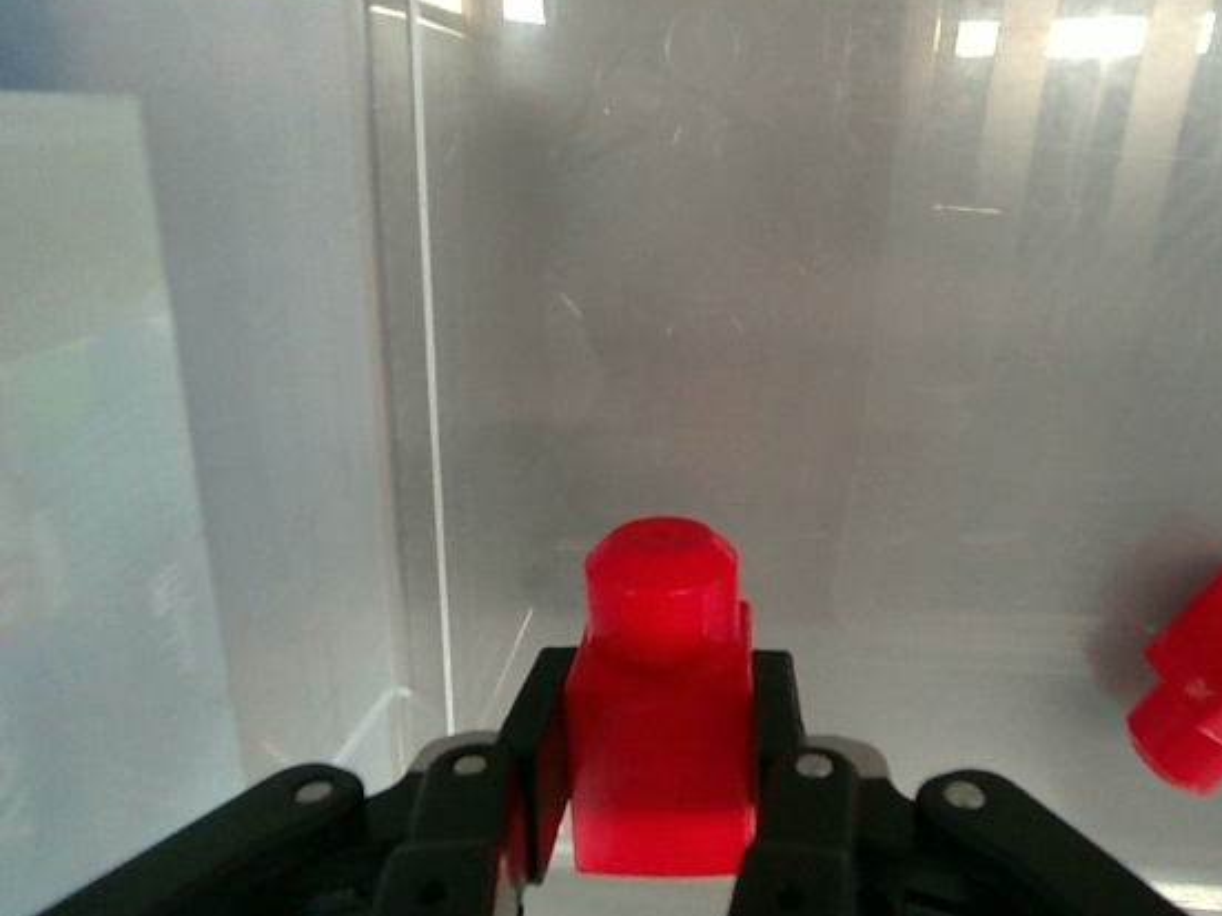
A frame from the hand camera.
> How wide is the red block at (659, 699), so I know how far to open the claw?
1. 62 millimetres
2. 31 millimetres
2.
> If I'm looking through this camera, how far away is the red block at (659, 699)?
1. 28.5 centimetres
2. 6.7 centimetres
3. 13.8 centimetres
3.
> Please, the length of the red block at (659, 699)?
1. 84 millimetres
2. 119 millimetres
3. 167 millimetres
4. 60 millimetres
4.
